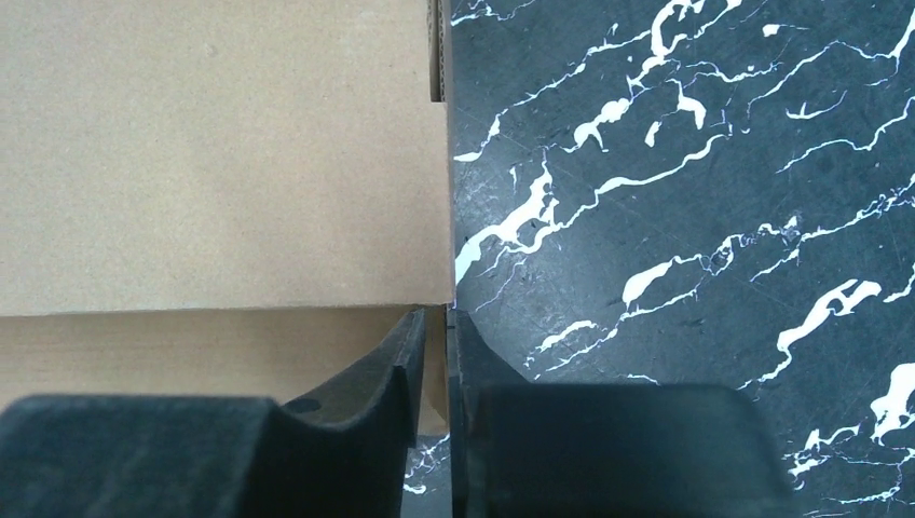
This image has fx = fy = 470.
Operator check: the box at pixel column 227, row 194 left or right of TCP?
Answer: That's left.
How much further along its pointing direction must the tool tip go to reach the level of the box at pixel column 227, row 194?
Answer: That'd be 23 millimeters.
